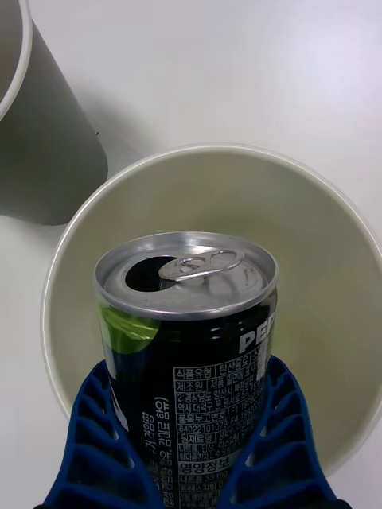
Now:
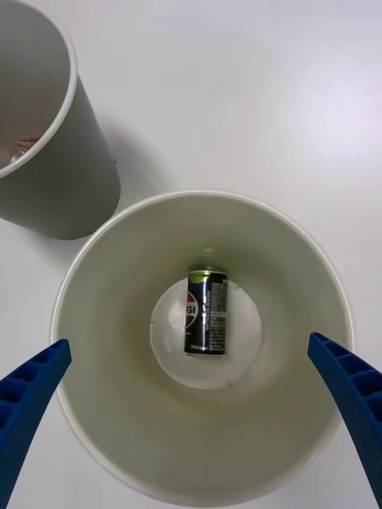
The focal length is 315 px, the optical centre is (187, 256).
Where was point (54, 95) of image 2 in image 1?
[14, 58]
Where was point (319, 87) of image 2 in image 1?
[316, 22]
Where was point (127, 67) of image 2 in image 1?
[97, 23]
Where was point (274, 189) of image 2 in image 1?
[274, 145]
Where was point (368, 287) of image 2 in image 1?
out of view
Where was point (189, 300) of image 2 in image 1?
hidden
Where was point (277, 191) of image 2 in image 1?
[278, 147]
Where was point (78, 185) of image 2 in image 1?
[56, 161]
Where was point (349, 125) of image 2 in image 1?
[353, 62]
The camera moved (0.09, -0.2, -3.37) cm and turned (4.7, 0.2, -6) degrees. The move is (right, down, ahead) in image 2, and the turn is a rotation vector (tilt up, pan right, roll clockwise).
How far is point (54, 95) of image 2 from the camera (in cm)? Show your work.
Match in image 1: (14, 58)
Lens distortion: too large to triangulate
Depth ≈ 35.5 cm
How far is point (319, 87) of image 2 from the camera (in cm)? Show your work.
Match in image 1: (316, 22)
Lens distortion: too large to triangulate
Depth ≈ 48.7 cm
